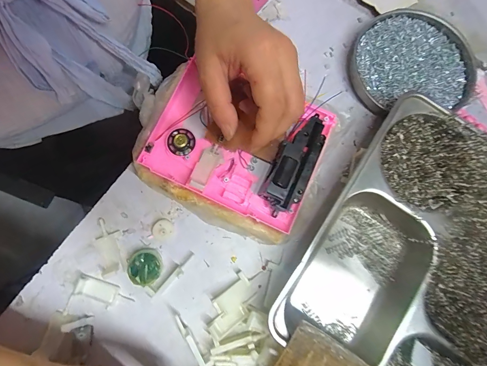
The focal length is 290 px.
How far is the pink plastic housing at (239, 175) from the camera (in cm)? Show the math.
Edge pixels: (150, 117), (309, 184)
Actual size ≈ 17.1 cm
Size in pixels = √((309 - 150)² + (184 - 117)²) = 173 px
Depth = focal length · actual size / size in pixels = 290 · 17.1 / 173 = 28.7 cm
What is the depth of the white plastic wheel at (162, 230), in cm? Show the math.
Edge pixels: (151, 229), (174, 229)
Actual size ≈ 2.5 cm
Size in pixels = 174 - 151 = 23 px
Depth = focal length · actual size / size in pixels = 290 · 2.5 / 23 = 31.5 cm
